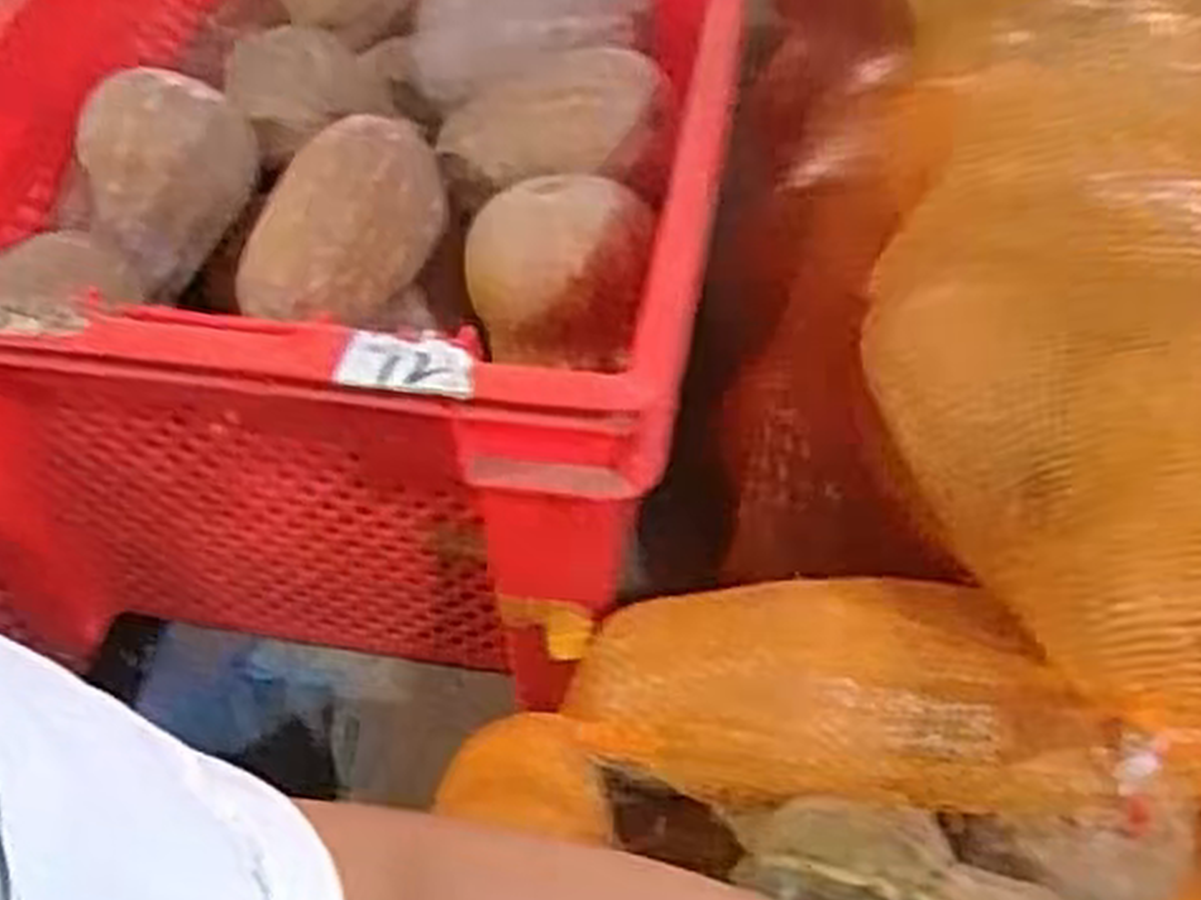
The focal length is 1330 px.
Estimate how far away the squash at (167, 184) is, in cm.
78.0
